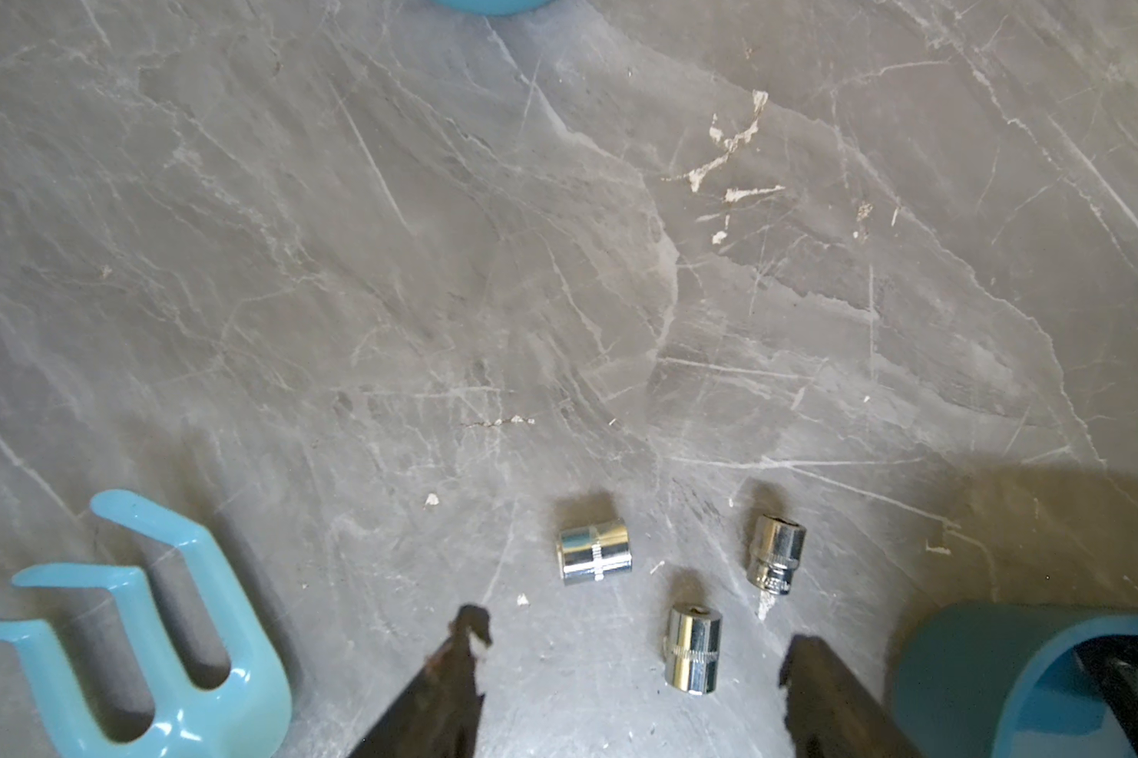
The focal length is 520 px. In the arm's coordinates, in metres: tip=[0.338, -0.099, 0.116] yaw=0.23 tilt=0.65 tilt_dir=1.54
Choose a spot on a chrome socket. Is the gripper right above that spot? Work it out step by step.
Chrome socket: pixel (594, 552)
Where the gripper would land: (577, 569)
Offset right in the picture: about 0.006 m
Offset up in the picture: about 0.006 m
Picture right, in the arm's axes = (cos(yaw), sin(yaw)) = (cos(0.23), sin(0.23)) = (0.974, 0.228)
Picture up, in the arm's axes = (-sin(yaw), cos(yaw)) = (-0.228, 0.974)
Move = offset right * picture right + offset up * picture up = 0.006 * (0.974, 0.228) + 0.006 * (-0.228, 0.974) = (0.004, 0.007) m
New position = tip + move = (0.338, -0.099) + (0.004, 0.007) = (0.342, -0.092) m
Length of the move = sqrt(0.004^2 + 0.007^2) = 0.008 m
Lined up (within 0.02 m)? 0.008 < 0.02, so yes
